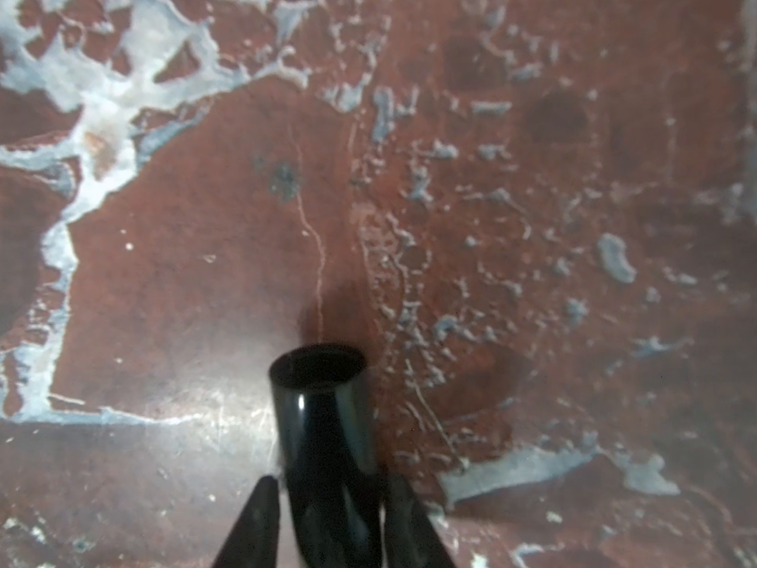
Q: Based on the wrist camera image, which vertical direction must the end effector shift to point directly at the cap at (327, 460)? -> Head up to aim at the cap at (327, 460).
